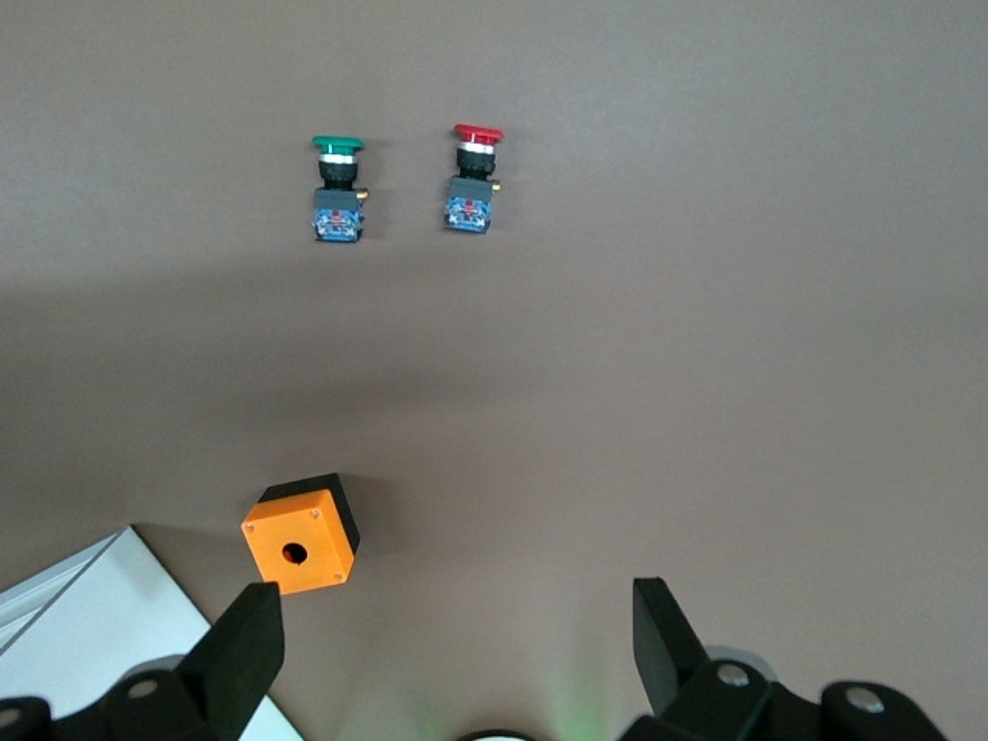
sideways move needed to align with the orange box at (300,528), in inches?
Left 6 inches.
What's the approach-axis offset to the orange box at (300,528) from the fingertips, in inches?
13 inches.
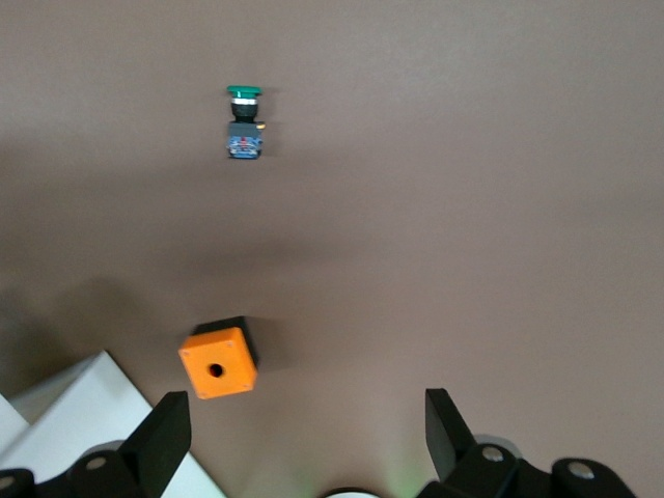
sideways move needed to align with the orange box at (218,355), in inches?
Left 5 inches.
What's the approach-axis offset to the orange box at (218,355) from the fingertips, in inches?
13 inches.
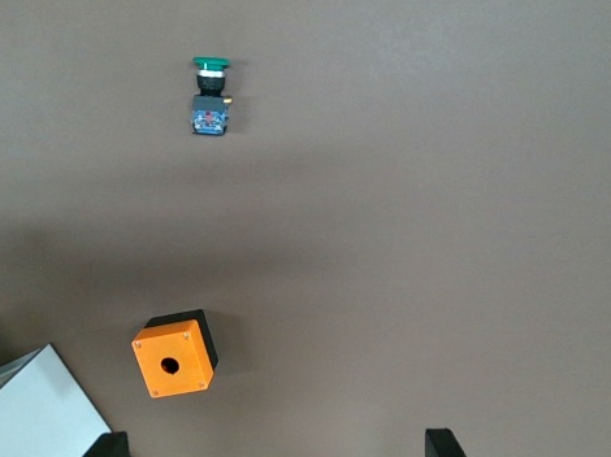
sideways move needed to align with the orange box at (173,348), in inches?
Left 6 inches.
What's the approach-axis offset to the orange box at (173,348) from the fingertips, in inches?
16 inches.
